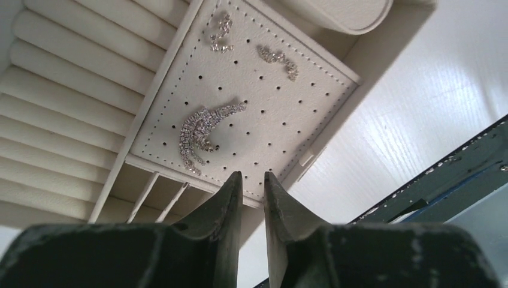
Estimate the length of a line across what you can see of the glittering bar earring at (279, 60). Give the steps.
True size ≈ 2.6 cm
Endpoints: (259, 45), (297, 74)
Apparent size = √((297 − 259)² + (74 − 45)²) = 48 px
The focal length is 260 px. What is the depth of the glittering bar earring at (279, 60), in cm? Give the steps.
Depth = focal length × true size / apparent size = 260 × 2.6 / 48 = 14.1 cm
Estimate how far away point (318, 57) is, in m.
0.141
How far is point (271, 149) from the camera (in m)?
0.167
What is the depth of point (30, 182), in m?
0.151
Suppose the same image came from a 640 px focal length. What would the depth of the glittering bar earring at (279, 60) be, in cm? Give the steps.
Depth = focal length × true size / apparent size = 640 × 2.6 / 48 = 34.7 cm
